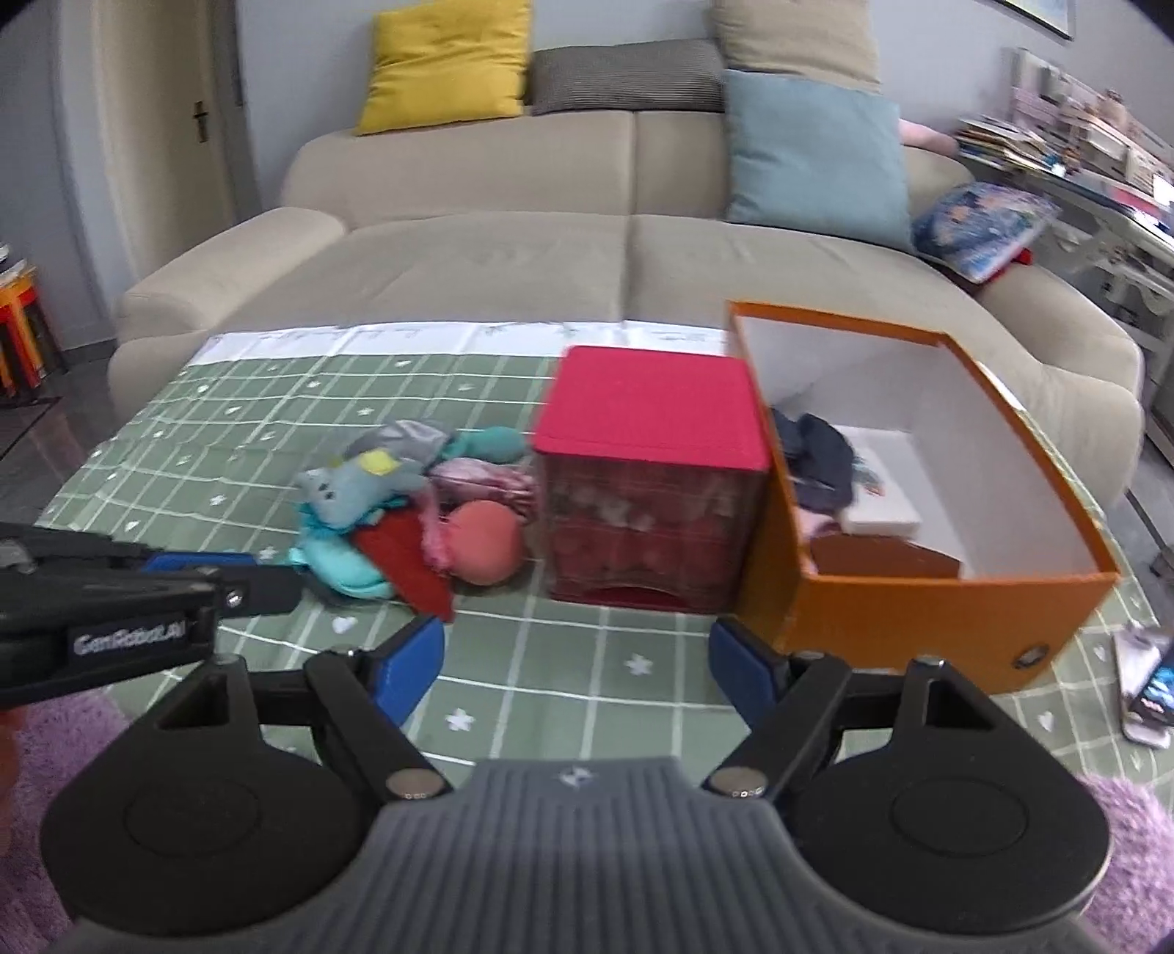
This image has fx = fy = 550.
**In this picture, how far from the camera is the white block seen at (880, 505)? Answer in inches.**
around 14.3 in

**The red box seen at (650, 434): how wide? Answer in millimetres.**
around 115 mm

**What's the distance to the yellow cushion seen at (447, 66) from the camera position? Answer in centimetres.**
around 103.8 cm

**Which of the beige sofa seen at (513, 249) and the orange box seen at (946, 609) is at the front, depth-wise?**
the orange box

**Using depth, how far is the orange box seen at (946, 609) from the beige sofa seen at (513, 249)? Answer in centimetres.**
around 86.1 cm

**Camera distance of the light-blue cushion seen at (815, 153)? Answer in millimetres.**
around 940 mm

